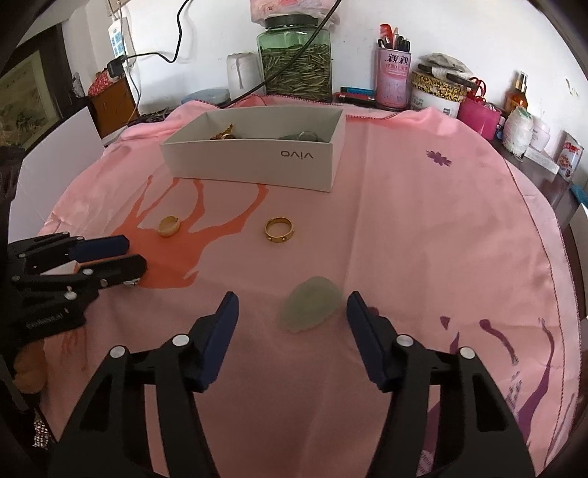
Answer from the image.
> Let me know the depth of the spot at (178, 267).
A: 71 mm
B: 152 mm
B
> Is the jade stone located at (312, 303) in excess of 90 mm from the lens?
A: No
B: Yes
B
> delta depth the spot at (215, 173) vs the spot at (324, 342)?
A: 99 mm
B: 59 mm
A
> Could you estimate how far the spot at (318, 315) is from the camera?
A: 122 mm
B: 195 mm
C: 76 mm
A
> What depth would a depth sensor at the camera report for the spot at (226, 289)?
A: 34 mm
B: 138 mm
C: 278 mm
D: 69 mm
B
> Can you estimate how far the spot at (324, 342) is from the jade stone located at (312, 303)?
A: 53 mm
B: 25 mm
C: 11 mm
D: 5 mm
B
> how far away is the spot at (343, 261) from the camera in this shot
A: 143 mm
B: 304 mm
A
